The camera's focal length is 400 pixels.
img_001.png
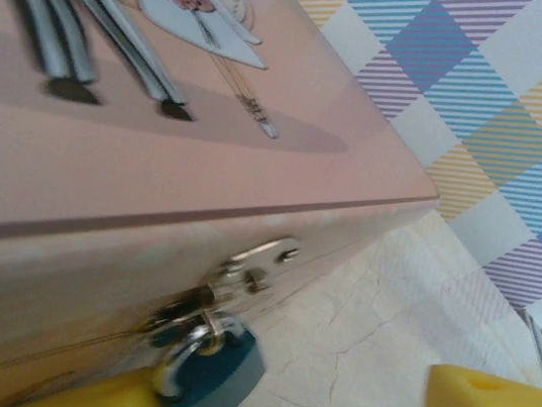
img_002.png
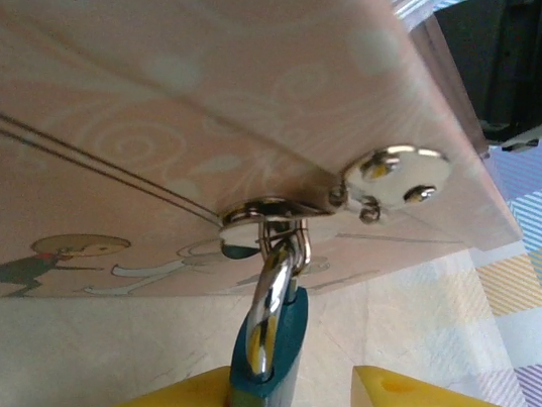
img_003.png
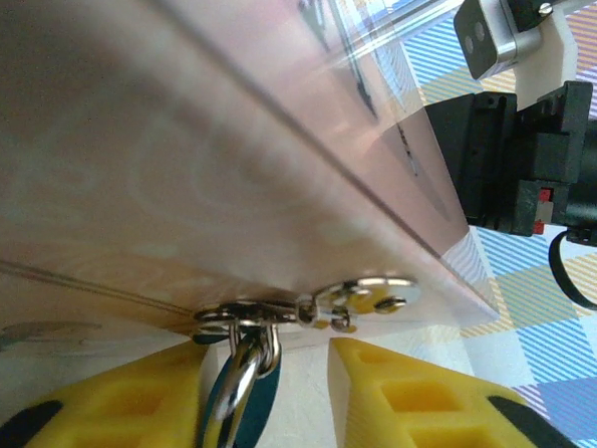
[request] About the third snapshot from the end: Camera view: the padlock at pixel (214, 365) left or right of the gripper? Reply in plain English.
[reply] Easy: left.
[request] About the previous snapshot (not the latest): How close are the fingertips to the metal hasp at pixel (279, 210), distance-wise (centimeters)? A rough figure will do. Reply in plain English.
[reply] The fingertips are 5 cm from the metal hasp at pixel (279, 210).
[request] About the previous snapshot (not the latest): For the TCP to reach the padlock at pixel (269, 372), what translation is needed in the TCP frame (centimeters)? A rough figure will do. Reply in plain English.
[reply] Approximately 1 cm left, 2 cm up and 2 cm back.
